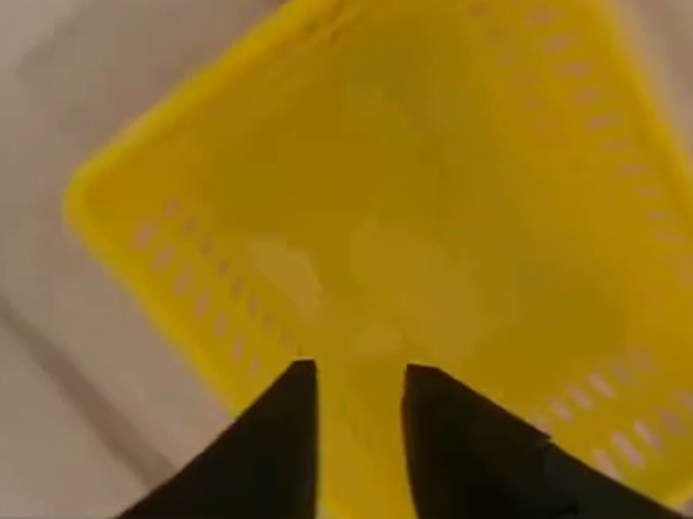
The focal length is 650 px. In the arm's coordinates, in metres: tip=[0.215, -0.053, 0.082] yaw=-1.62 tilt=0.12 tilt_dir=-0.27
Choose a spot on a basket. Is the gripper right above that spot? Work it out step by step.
Basket: at (405, 195)
Going straight down, the gripper lands at: (338, 273)
Error right in the image ~ 0.019 m
Error up in the image ~ 0.021 m
Image right, in the arm's axes = (cos(yaw), sin(yaw)) = (cos(-1.62), sin(-1.62)) = (-0.049, -0.999)
Image up, in the arm's axes = (-sin(yaw), cos(yaw)) = (0.999, -0.049)
Move = error right * image right + error up * image up = 0.019 * (-0.049, -0.999) + 0.021 * (0.999, -0.049) = (0.020, -0.020) m
New position = tip + move = (0.215, -0.053) + (0.020, -0.020) = (0.235, -0.073) m
Distance to move = sqrt(0.020**2 + (-0.020)**2) = 0.028 m
Lined up (within 0.02 m)? 0.028 >= 0.02, so no
